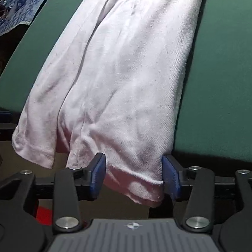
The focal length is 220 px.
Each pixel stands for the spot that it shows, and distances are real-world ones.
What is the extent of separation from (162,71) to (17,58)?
401mm

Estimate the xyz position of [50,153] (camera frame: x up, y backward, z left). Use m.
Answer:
(-0.033, -0.250, 0.088)

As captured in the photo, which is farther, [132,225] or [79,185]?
[79,185]

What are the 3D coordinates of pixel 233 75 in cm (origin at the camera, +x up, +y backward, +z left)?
(4.0, -16.5, -8.8)

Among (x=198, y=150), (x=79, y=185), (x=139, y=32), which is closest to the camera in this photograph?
(x=79, y=185)

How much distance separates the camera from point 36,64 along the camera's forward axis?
372 millimetres

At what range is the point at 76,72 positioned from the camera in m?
0.265

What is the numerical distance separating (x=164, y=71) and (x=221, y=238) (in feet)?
0.522

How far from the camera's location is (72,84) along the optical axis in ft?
0.857

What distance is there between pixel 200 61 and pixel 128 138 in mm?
95

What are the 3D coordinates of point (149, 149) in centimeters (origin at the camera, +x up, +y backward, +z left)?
(-1.7, -16.1, -1.7)

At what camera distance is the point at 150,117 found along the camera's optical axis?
0.180m

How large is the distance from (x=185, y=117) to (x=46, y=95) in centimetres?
18.2

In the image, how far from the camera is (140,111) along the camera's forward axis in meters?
0.186

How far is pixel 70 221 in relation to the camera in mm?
60

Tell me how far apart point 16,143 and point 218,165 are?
0.242 metres

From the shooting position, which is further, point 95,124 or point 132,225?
point 95,124

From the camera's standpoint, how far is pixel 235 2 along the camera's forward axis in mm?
186

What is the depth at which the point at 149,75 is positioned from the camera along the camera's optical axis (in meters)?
0.196

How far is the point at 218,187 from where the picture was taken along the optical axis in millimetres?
85

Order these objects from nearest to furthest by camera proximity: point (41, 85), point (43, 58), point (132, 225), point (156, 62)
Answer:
point (132, 225), point (156, 62), point (41, 85), point (43, 58)

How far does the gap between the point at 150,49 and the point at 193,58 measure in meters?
0.043
